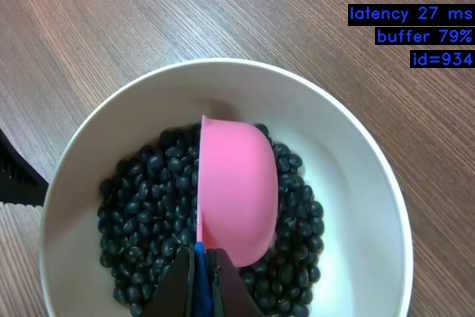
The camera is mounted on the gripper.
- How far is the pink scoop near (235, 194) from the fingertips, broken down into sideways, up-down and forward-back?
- Measured from the fingertips in the gripper frame, the pink scoop near (235, 194) lies 1.3 centimetres to the right, 0.6 centimetres up and 3.3 centimetres forward.
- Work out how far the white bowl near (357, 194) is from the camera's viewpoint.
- Measured from the camera, the white bowl near (357, 194) is 13.9 centimetres away.
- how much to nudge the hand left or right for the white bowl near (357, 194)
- Measured sideways from the fingers, the position of the white bowl near (357, 194) is 7.5 centimetres to the right.
